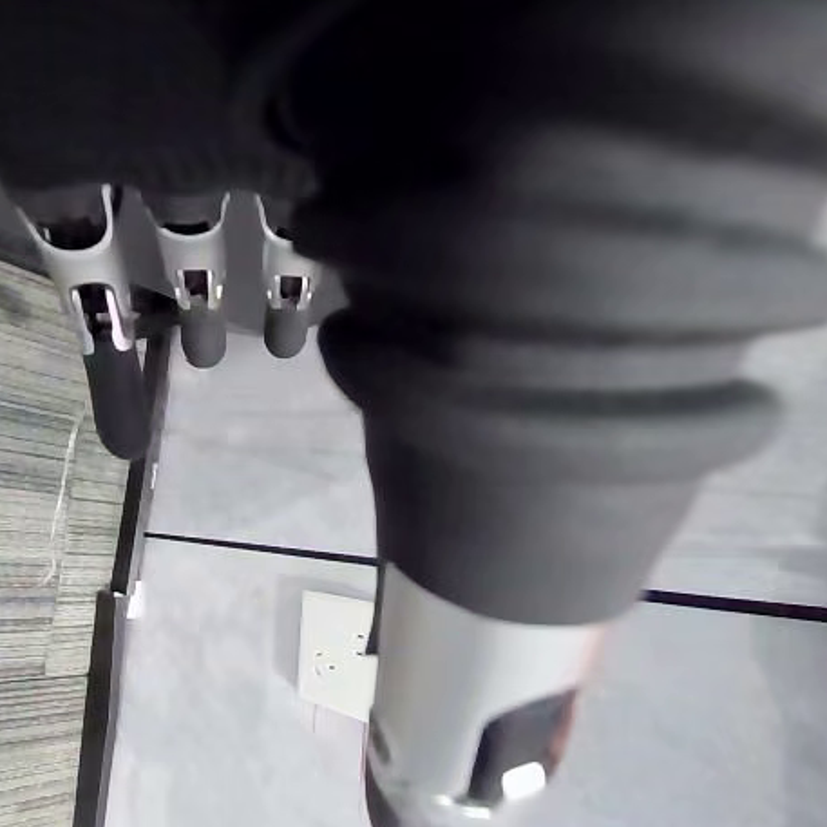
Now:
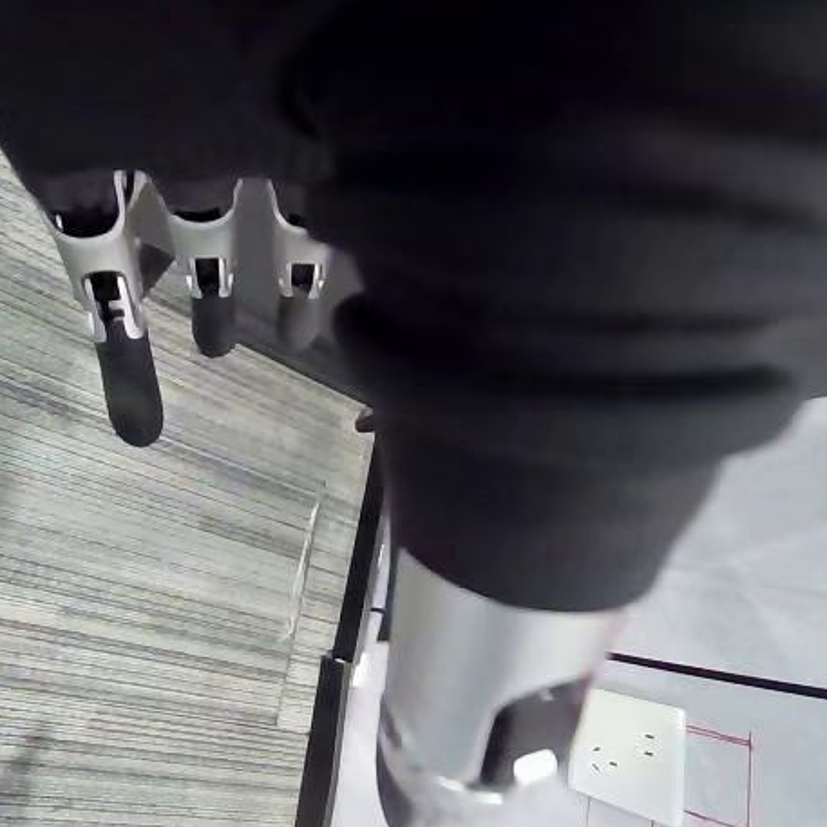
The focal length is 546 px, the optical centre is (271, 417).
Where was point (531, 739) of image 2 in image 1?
on the gripper
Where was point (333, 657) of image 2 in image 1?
[111, 592]
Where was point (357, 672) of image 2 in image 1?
[132, 603]
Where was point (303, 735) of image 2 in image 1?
[80, 677]
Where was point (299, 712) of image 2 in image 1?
[71, 654]
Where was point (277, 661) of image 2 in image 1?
[42, 607]
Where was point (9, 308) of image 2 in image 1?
out of view
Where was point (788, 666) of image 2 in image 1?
hidden
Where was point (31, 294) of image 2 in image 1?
out of view
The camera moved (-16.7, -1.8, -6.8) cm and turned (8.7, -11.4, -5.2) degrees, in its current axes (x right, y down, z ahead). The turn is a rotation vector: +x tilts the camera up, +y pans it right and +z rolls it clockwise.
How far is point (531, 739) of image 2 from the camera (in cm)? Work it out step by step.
Same point in image 1: it moves with the camera, so can't triangulate
Estimated depth ≈ 6.3 cm
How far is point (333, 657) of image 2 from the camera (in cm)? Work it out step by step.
Same point in image 1: (111, 592)
Lens distortion: small
Without the rotation = (111, 592) rotated by (-8.7, 11.4, 5.2) degrees = (199, 668)
Parallax in x = 199 − 333 = -134 px
Pixels from centre = 199 − 271 = -72 px
Depth = (focal length × move right − pixels from centre × move ahead) / parallax = (546 × (-16.7) − (-72) × (-6.8)) / (-134) = (-9118.2 − 489.6) / (-134) = -9607.8 / (-134) = 71.7 cm
